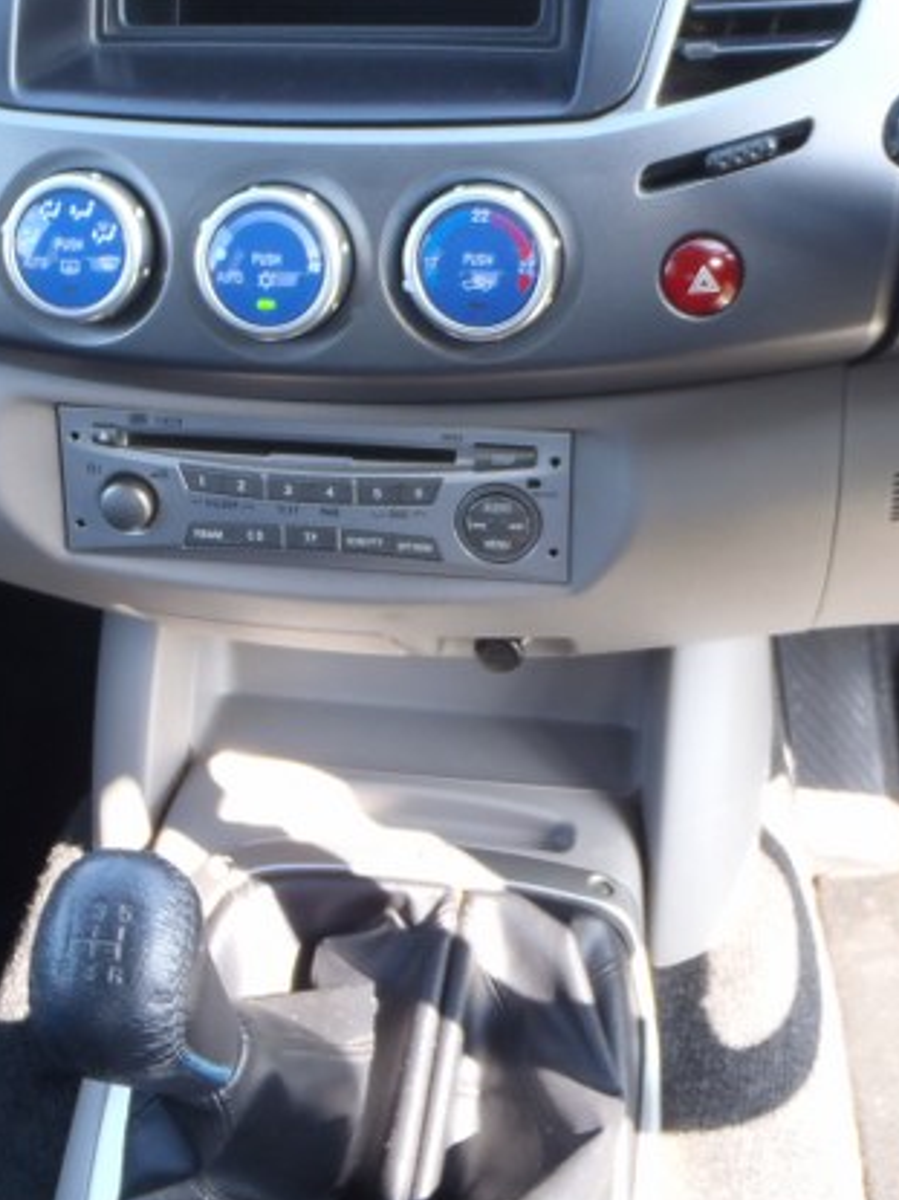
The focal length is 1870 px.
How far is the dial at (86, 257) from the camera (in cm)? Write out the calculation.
Opposite edges: (0, 247), (154, 247)
True size ≈ 5.0 cm
Size in pixels = 154 - 0 = 154 px
Depth = focal length × true size / size in pixels = 1870 × 5.0 / 154 = 60.7 cm
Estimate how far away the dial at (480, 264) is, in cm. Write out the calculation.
Opposite edges: (400, 263), (561, 263)
True size ≈ 5.1 cm
Size in pixels = 561 - 400 = 161 px
Depth = focal length × true size / size in pixels = 1870 × 5.1 / 161 = 59.2 cm
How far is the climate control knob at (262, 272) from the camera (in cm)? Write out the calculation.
Opposite edges: (193, 260), (351, 260)
True size ≈ 5.1 cm
Size in pixels = 351 - 193 = 158 px
Depth = focal length × true size / size in pixels = 1870 × 5.1 / 158 = 60.4 cm
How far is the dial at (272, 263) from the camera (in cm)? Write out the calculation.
Opposite edges: (193, 260), (351, 260)
True size ≈ 5.1 cm
Size in pixels = 351 - 193 = 158 px
Depth = focal length × true size / size in pixels = 1870 × 5.1 / 158 = 60.4 cm
